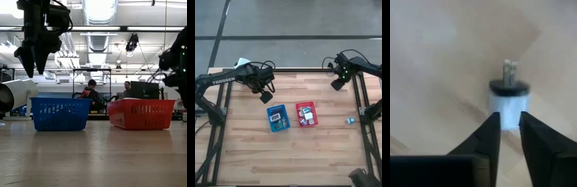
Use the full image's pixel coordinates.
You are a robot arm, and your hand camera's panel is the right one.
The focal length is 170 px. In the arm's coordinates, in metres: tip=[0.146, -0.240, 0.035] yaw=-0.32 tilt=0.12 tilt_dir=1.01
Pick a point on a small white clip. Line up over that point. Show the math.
Small white clip: pixel (509, 104)
Going straight down, the gripper lands at: (511, 111)
Gap right in the picture ≈ -0.001 m
Gap up in the picture ≈ 0.005 m
Picture right, in the arm's axes = (cos(yaw), sin(yaw)) = (cos(-0.32), sin(-0.32)) = (0.949, -0.315)
Picture up, in the arm's axes = (-sin(yaw), cos(yaw)) = (0.315, 0.949)
Move = gap right · picture right + gap up · picture up = -0.001 · (0.949, -0.315) + 0.005 · (0.315, 0.949) = (0.001, 0.005) m
New position = tip + move = (0.146, -0.240) + (0.001, 0.005) = (0.147, -0.235) m
Distance to move = √(0.001² + 0.005²) = 0.005 m
Lined up before the move (within 0.02 m)? 0.005 < 0.02, so yes
